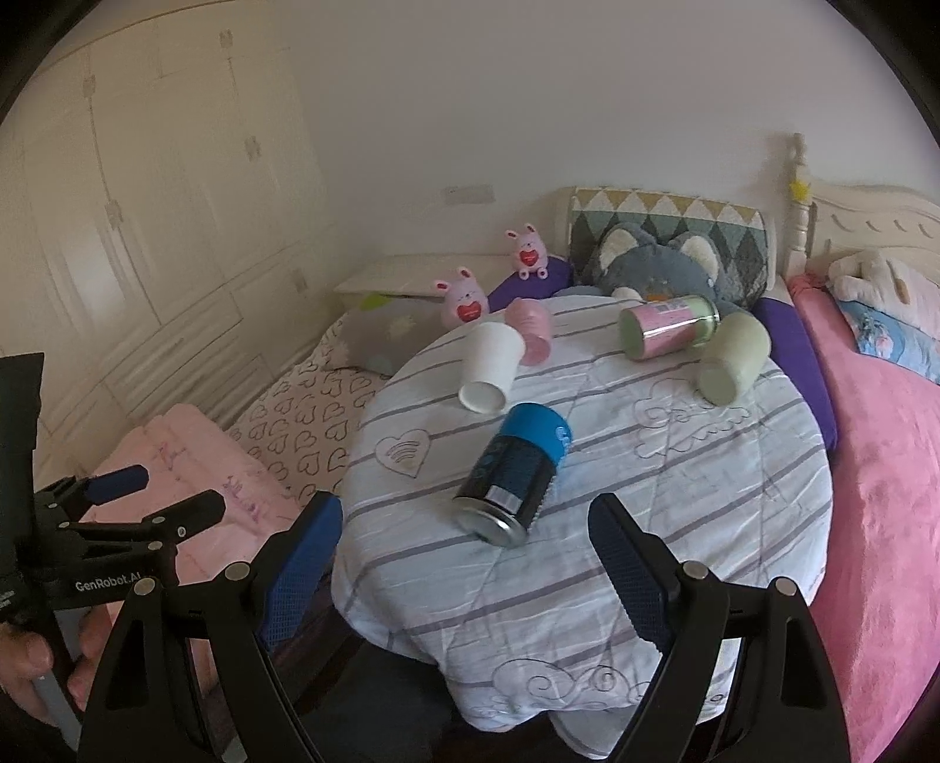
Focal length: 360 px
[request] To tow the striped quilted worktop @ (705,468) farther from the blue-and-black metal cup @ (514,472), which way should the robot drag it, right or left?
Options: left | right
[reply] right
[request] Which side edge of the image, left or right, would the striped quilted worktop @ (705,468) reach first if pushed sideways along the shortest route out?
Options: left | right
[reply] right
